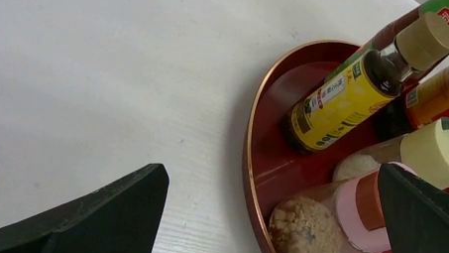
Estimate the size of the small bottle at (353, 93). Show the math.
True size ~ 15.0 cm
Endpoints: (288, 141), (448, 26)
Apparent size = sqrt((448 - 288)**2 + (141 - 26)**2) = 197 px
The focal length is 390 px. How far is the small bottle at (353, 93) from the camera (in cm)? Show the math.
Distance from the camera = focal length * true size / apparent size = 390 * 15.0 / 197 = 29.7 cm
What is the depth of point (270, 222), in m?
0.283
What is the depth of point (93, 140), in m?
0.247
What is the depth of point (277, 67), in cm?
33.0
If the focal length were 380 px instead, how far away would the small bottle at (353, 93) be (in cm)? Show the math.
Distance from the camera = focal length * true size / apparent size = 380 * 15.0 / 197 = 28.9 cm
